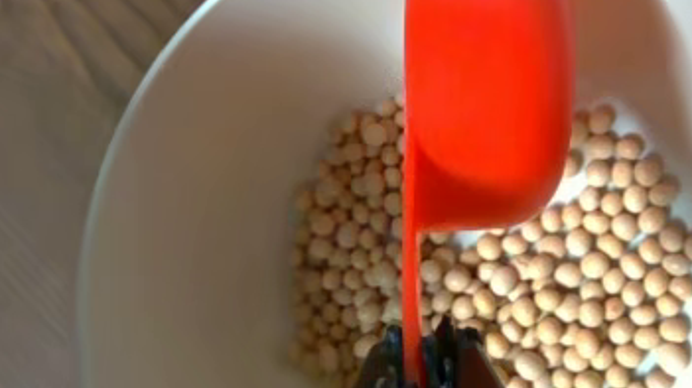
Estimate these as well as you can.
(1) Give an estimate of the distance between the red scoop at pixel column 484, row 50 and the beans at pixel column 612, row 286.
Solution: 0.089 metres
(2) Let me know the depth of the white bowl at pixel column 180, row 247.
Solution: 0.169 metres
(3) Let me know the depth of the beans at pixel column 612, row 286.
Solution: 0.162 metres
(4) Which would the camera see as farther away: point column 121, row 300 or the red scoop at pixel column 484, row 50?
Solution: point column 121, row 300
